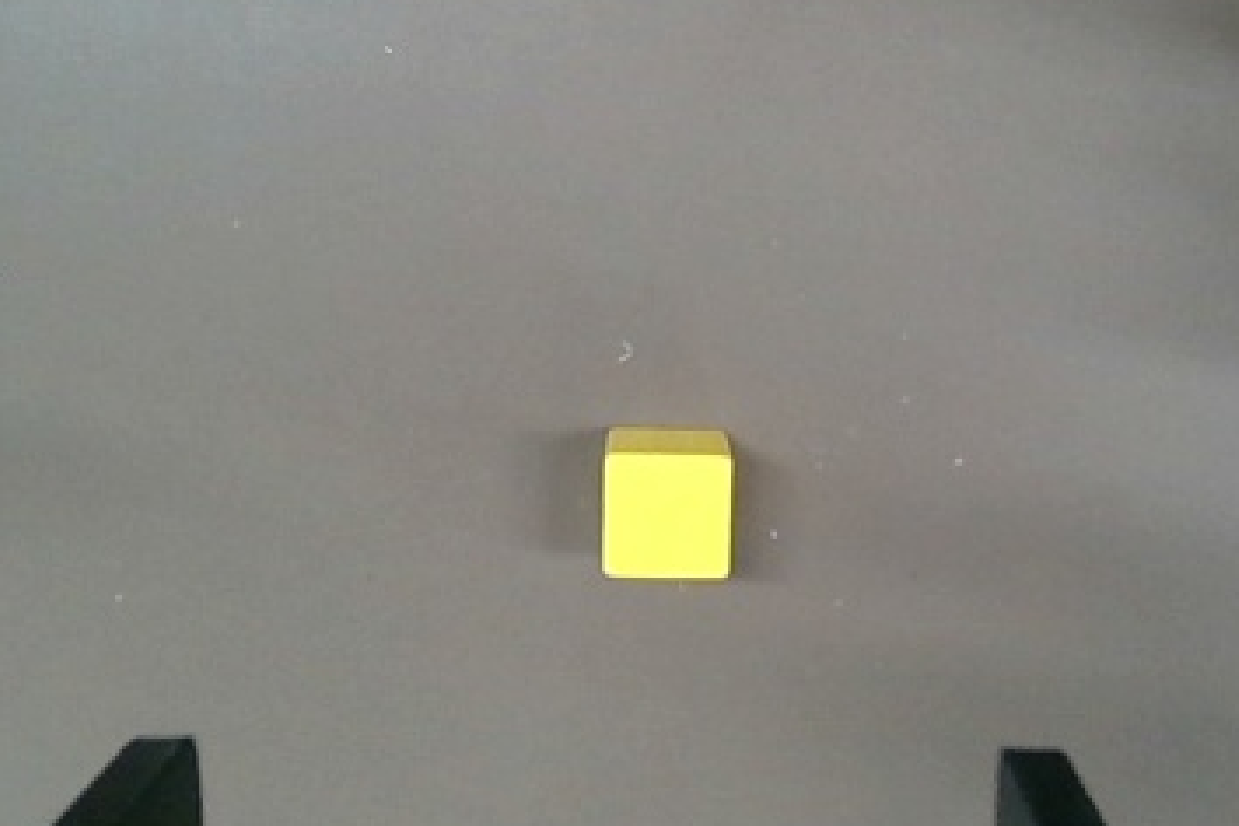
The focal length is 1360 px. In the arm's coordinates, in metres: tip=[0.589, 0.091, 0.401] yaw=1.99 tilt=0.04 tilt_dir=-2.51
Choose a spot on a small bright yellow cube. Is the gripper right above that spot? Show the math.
Small bright yellow cube: at (666, 484)
Spot straight below the gripper: (675, 354)
Gap right in the image ≈ -0.003 m
Gap up in the image ≈ -0.044 m
Image right, in the arm's axes = (cos(yaw), sin(yaw)) = (cos(1.99), sin(1.99)) = (-0.407, 0.913)
Image up, in the arm's axes = (-sin(yaw), cos(yaw)) = (-0.913, -0.407)
Move = gap right × image right + gap up × image up = -0.003 × (-0.407, 0.913) + (-0.044) × (-0.913, -0.407) = (0.041, 0.015) m
New position = tip + move = (0.589, 0.091) + (0.041, 0.015) = (0.630, 0.106) m
Distance to move = √(0.041² + 0.015²) = 0.044 m
Lined up (within 0.02 m)? 0.044 ≥ 0.02, so no
